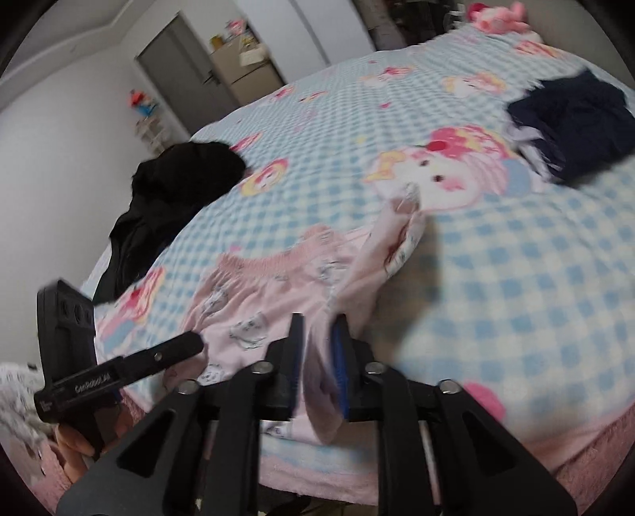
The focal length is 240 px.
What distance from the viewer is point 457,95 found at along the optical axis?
1.134 ft

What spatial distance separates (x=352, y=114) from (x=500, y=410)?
0.554 meters

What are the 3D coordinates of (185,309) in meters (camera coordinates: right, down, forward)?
(-0.164, 0.062, 0.272)

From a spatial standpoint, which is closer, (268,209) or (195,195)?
(268,209)

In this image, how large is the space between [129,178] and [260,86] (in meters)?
1.518

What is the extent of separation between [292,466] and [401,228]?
0.577ft

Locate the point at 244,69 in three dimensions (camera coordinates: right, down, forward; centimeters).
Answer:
(-60.5, -160.6, 154.1)

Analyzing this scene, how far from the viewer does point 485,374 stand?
0.347 feet

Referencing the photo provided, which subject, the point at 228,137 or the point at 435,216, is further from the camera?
the point at 228,137

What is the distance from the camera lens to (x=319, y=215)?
0.283m

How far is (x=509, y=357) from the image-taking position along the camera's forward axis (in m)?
0.103

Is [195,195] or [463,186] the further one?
[195,195]

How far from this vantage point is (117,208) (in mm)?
1664

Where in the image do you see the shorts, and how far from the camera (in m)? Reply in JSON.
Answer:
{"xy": [278, 302], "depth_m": 0.195}

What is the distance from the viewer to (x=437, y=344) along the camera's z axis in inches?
5.23

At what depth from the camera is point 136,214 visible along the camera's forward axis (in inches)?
18.00

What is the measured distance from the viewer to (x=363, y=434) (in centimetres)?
12.1

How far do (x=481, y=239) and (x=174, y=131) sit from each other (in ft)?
10.338
